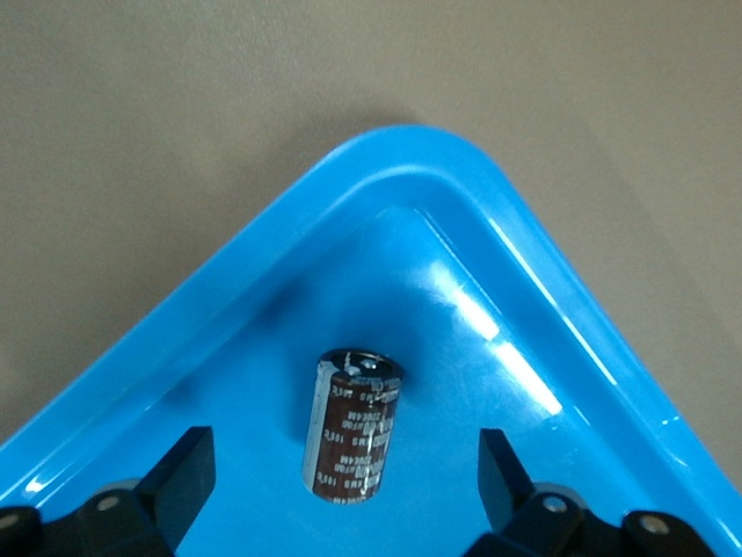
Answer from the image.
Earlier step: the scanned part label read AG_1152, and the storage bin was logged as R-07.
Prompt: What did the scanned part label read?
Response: The scanned part label read AG_1152.

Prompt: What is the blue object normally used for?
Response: Holding or carrying items

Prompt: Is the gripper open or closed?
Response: The gripper is open, with its two fingers spread apart.

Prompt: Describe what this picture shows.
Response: A dark brown cylindrical capacitor with pale markings sits near the corner of a shiny blue tray on a beige-grey surface, with two black gripper fingers at the bottom edge.

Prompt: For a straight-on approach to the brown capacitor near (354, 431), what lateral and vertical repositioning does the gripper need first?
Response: 0.1 inches right, then 0.6 inches up.

